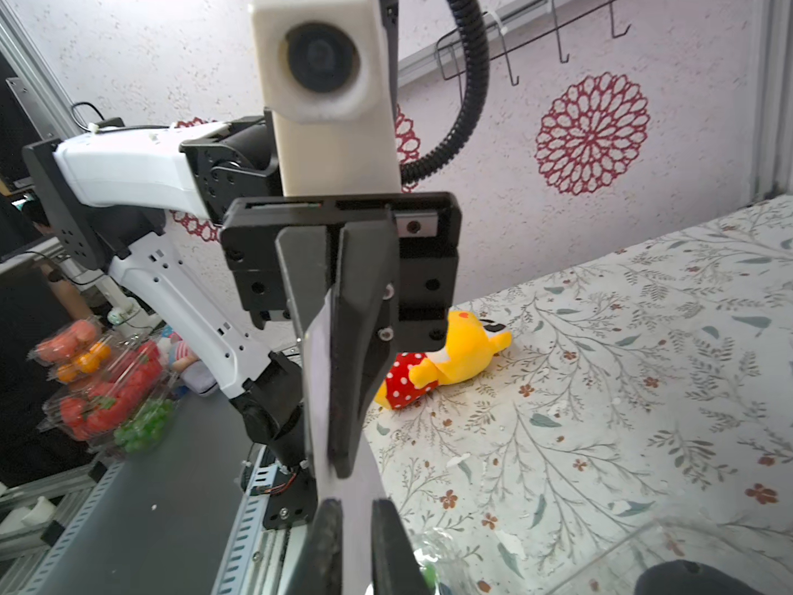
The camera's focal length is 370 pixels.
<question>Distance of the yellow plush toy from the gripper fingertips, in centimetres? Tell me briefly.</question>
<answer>Roughly 39.9 cm.</answer>
